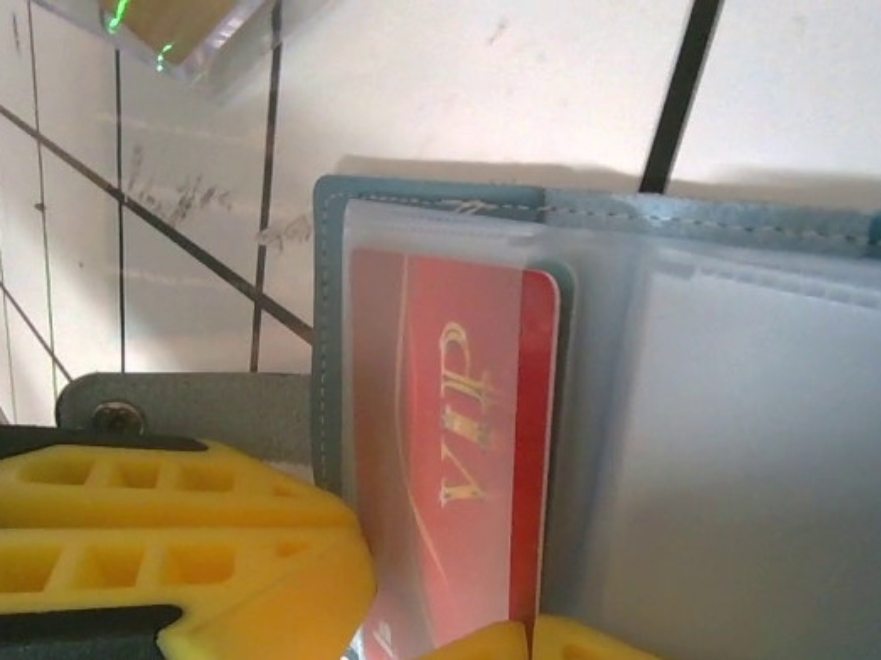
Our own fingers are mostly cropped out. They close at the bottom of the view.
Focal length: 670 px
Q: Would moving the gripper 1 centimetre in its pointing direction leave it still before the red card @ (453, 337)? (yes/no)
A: yes
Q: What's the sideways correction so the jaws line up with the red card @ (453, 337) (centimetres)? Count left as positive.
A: 1
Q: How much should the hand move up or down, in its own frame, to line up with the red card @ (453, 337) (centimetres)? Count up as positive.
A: 4
